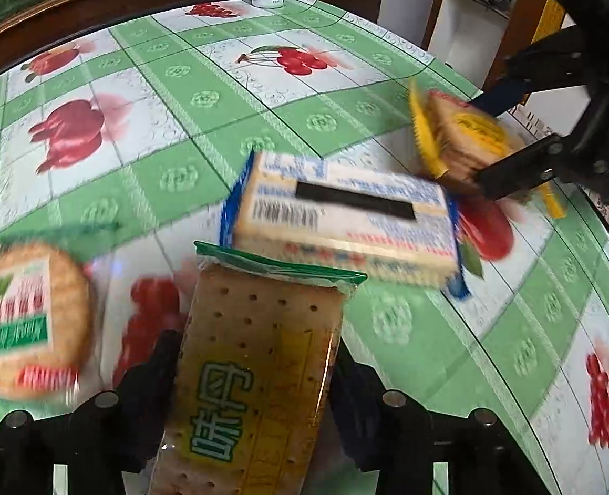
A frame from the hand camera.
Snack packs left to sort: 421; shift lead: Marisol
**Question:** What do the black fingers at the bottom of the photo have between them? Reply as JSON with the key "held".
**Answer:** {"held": "a clear-wrapped cracker pack"}

**Question:** Give the depth of the blue-and-white biscuit pack located at x=343, y=224 relative to the camera. (in inches) Return JSON.
**Answer:** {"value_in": 5.5}

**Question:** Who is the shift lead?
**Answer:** Marisol

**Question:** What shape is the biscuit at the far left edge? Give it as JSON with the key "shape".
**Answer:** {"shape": "round"}

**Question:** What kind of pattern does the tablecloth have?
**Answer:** It has red fruit printed on white squares, with green bands between them.

**Question:** What is the direct line distance between the fruit-print green tablecloth located at x=171, y=81 and the green-edged cracker pack located at x=254, y=398? (in inches) Return JSON.
**Answer:** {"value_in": 9.7}

**Question:** Determine whether the round cracker pack located at x=29, y=317 or the spot at pixel x=11, y=104 is closer to the camera. Return JSON.
**Answer:** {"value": "round cracker pack located at x=29, y=317"}

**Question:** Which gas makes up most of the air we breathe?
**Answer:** Nitrogen

**Question:** The green-edged cracker pack located at x=254, y=398: less than 2 in from camera? Return JSON.
**Answer:** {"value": false}

